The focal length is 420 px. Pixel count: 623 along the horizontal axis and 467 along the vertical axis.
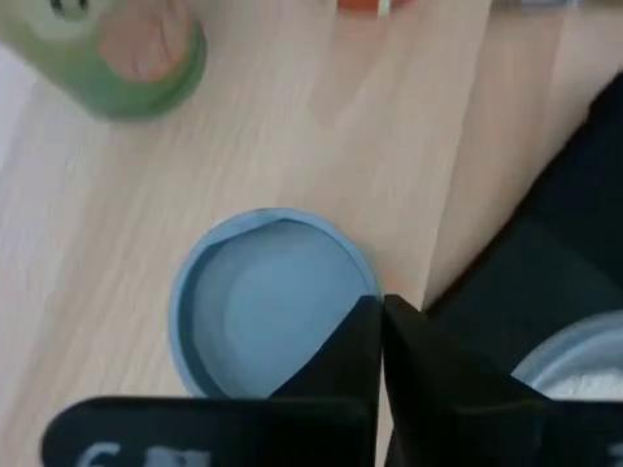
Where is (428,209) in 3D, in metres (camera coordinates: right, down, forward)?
(0.053, -0.011, 0.185)

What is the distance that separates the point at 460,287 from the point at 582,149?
98 mm

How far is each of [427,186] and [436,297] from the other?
0.07 m

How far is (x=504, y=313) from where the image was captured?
0.21 metres

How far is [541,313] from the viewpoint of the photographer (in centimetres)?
20.6

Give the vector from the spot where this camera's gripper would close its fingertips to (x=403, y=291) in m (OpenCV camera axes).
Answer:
(0.023, 0.005, 0.072)

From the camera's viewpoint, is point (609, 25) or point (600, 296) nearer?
point (600, 296)

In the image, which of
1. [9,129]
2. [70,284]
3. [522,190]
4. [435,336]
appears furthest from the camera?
[9,129]

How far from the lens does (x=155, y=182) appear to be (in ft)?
0.64

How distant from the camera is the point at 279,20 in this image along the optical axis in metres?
0.20

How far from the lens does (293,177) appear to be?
0.19 metres

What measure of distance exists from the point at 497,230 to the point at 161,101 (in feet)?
0.59

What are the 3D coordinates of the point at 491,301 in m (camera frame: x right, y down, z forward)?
(0.092, 0.035, 0.209)

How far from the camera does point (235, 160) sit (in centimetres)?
19.4

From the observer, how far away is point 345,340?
78mm

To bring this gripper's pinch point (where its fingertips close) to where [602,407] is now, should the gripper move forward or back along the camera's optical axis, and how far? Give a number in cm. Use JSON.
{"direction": "back", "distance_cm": 7.5}

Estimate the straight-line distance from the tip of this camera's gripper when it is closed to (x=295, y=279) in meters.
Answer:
0.04

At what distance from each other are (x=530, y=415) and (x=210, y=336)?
11.5 cm

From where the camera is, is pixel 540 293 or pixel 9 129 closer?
pixel 540 293

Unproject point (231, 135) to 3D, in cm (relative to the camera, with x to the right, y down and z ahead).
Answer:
(-3.6, -4.5, 19.6)

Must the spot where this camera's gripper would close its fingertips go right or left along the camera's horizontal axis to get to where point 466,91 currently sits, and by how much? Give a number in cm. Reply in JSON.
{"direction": "right", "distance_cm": 5.6}

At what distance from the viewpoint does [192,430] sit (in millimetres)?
36

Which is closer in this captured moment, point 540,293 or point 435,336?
point 435,336

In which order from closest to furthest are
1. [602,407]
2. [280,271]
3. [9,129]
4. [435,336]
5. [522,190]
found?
[602,407]
[435,336]
[280,271]
[522,190]
[9,129]

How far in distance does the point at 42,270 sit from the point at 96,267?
2.4 centimetres

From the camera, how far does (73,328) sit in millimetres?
186
